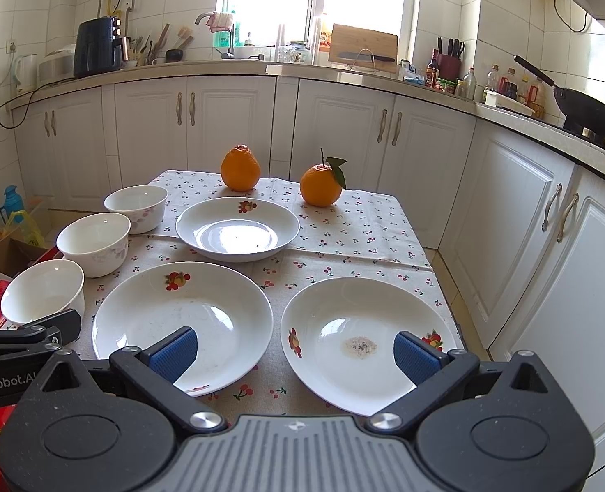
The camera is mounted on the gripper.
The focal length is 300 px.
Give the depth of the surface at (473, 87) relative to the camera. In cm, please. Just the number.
116.1
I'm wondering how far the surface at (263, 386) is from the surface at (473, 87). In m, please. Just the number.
1.536
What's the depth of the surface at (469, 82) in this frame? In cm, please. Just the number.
115.6
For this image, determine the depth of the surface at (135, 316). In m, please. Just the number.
0.289
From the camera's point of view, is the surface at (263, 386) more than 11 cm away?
Yep
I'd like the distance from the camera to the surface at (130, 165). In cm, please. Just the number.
126.5
